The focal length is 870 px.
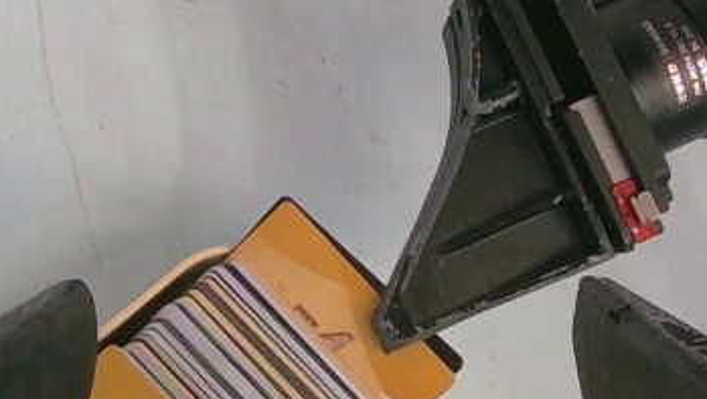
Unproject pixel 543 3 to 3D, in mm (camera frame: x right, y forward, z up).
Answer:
(60, 275, 62)

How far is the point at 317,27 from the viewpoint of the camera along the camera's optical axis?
1.574 ft

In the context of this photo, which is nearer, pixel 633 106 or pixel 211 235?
pixel 633 106

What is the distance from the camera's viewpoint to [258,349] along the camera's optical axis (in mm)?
289

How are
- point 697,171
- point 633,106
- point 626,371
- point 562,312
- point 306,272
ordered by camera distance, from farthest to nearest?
point 697,171
point 562,312
point 306,272
point 633,106
point 626,371

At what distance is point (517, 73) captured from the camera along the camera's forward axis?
0.915 feet

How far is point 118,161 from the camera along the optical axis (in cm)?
36.0

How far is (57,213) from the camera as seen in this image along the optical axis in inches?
13.07

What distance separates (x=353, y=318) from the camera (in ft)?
1.014

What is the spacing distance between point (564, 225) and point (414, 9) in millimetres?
288

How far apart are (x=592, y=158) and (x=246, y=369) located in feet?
0.422

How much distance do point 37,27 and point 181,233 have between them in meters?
0.113

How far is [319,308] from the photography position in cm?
30.7

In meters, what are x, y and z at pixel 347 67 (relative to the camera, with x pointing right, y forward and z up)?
(-0.003, 0.475, 0.072)

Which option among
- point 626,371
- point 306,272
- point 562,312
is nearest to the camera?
point 626,371

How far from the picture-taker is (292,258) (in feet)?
1.016

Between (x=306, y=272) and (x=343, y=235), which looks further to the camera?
(x=343, y=235)

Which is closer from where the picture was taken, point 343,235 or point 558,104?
point 558,104

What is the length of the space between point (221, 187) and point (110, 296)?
7.9 centimetres

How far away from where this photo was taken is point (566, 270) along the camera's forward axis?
0.924ft

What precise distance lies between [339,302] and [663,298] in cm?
27.8

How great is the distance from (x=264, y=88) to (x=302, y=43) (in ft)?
0.158

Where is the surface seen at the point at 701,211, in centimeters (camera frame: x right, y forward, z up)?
(23.7, 59.5, -0.8)
